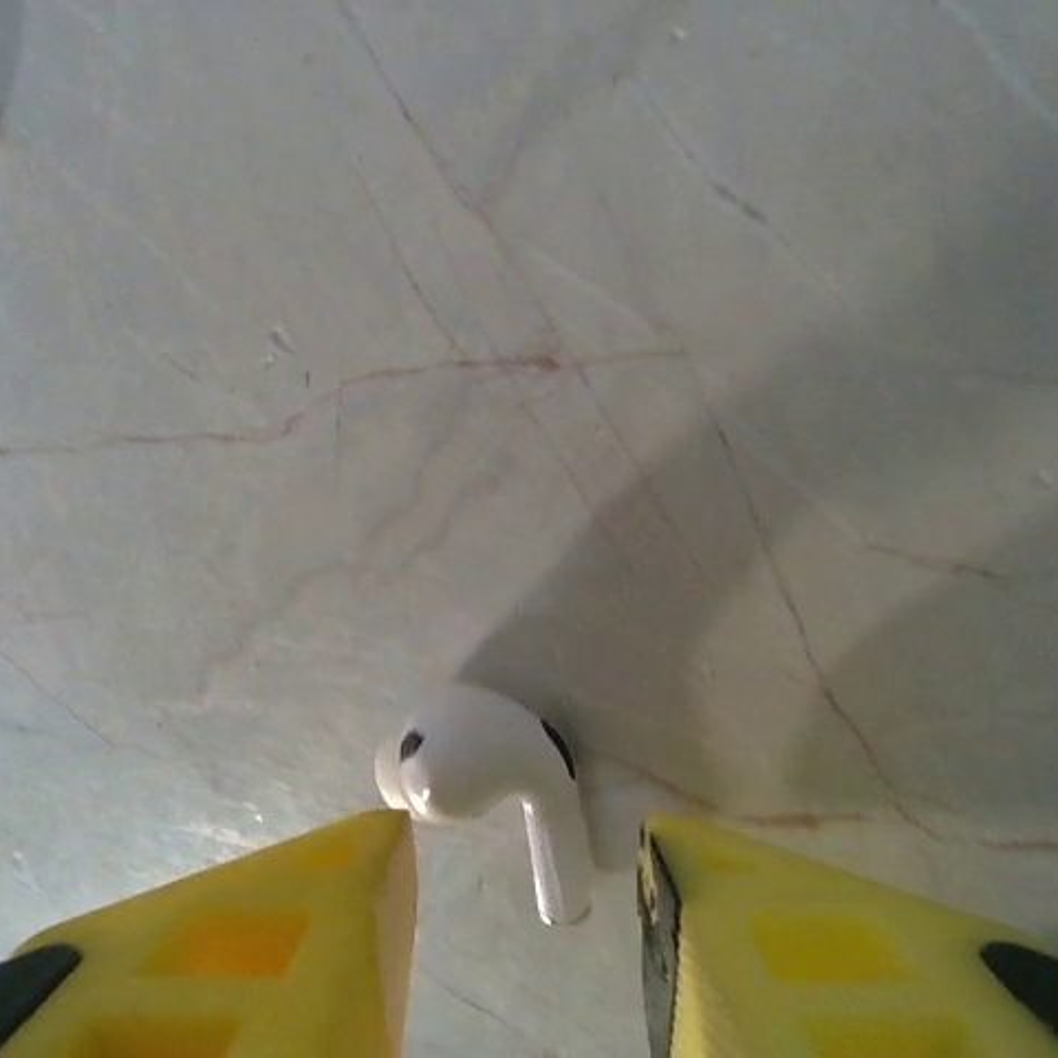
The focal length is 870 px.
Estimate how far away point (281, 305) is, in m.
0.101
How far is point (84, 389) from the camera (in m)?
0.121
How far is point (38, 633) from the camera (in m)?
0.145
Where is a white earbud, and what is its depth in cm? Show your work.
Pixel: (472, 750)
Edge pixels: (411, 721), (592, 858)
Apparent span = √((592 − 411)² + (858 − 721)²) = 227 px
Actual span ≈ 2.7 cm
Depth = focal length × actual span / apparent span = 870 × 2.7 / 227 = 10.3 cm
